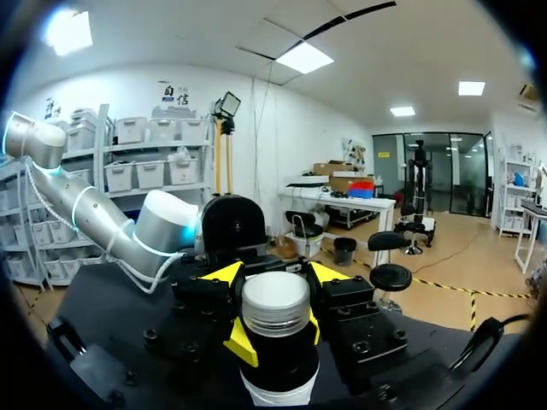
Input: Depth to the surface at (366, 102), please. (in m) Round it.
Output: about 3.0 m
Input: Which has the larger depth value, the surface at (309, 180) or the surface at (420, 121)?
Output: the surface at (420, 121)
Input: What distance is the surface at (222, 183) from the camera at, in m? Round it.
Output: about 2.1 m
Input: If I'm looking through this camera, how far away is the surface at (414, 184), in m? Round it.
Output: about 2.2 m
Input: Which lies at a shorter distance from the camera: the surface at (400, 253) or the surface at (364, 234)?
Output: the surface at (400, 253)
